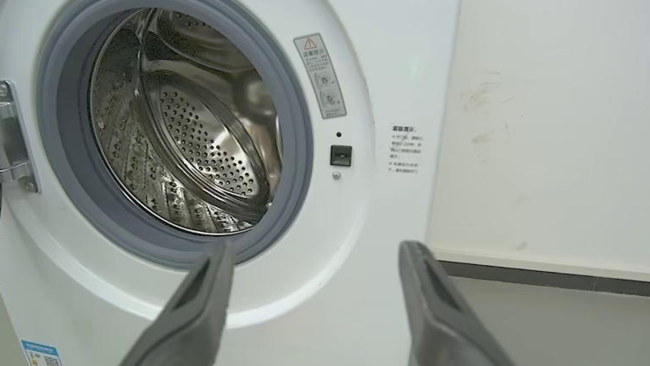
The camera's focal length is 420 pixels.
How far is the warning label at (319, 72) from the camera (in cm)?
40.0
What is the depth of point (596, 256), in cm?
101.2
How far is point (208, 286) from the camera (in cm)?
9.5
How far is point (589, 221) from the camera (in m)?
0.98
